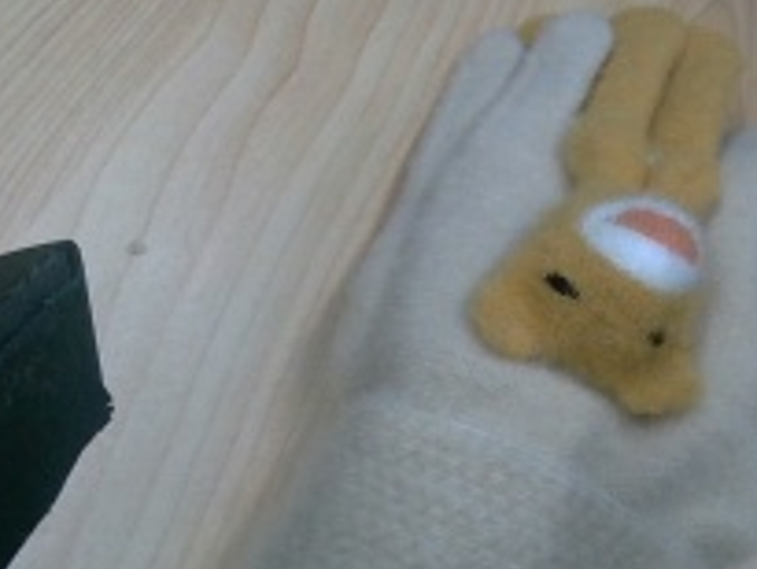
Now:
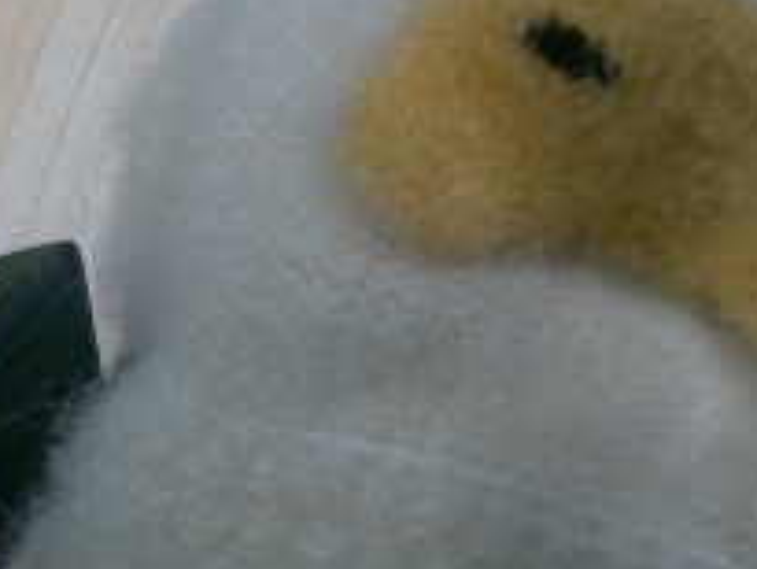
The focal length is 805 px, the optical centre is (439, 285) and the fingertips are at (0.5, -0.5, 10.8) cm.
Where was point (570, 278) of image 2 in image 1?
[557, 374]
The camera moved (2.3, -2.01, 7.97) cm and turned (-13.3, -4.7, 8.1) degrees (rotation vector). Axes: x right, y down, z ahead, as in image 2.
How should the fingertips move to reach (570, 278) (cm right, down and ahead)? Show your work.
Match in image 1: (557, 374)
Lens distortion: small
Without the rotation = (557, 374) rotated by (13.3, 4.7, -8.1) degrees = (624, 164)
Shift in y = 164 - 278 = -114 px
Pixels from centre = 164 - 285 = -121 px
Depth = (focal length · move down - pixels from centre · move ahead) / shift = (805 · (-2.01) - (-121) · 7.97) / (-114) = (-1618.05 - (-964.37)) / (-114) = -653.68 / (-114) = 5.7 cm
Right of the camera = (x - centre x) · depth / focal length = (570 - 439) · 5.7 / 805 = 0.9 cm
Down from the camera = (y - centre y) · depth / focal length = (278 - 285) · 5.7 / 805 = 0.0 cm
From the fingertips = (right, down, depth) - fingertips = (0.9, 0.0, 5.7) - (0.5, -0.5, 10.8) = (0.4, 0.5, -5.1) cm
Is that point where the fingertips would close? maybe
